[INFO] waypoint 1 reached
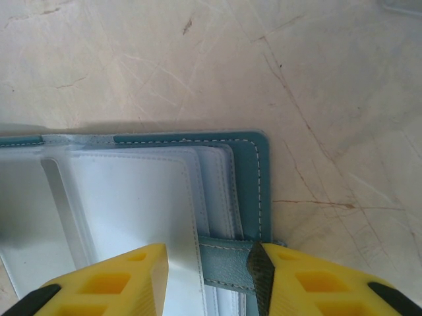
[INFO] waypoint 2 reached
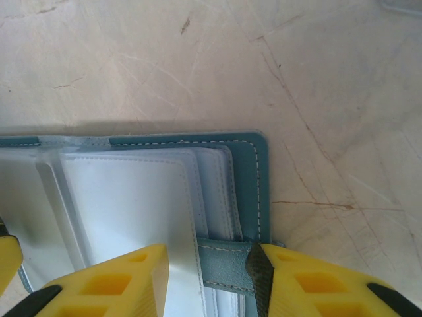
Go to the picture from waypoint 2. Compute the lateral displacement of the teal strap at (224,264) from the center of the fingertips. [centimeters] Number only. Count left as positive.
-0.5

